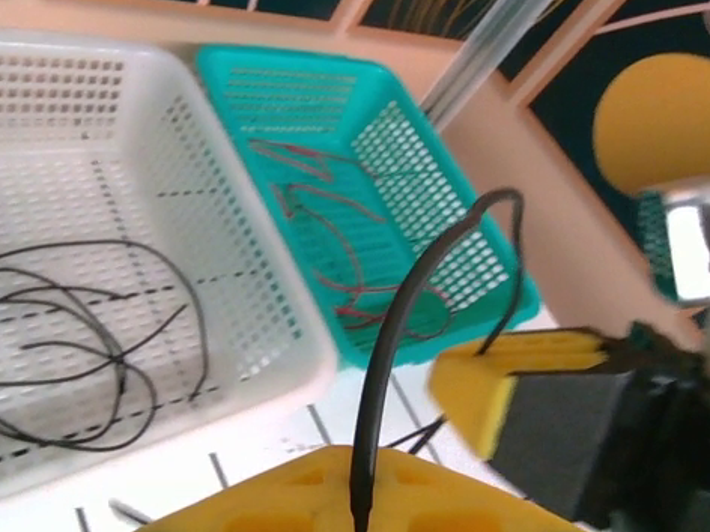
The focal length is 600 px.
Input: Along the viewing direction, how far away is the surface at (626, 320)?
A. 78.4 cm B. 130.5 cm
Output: A.
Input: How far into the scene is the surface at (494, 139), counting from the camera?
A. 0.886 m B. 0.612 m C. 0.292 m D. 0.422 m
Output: A.
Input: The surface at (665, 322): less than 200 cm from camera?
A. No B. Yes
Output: B.
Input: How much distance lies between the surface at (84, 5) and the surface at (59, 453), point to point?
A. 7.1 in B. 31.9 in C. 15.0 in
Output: C.
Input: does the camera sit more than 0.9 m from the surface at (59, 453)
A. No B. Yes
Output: A.
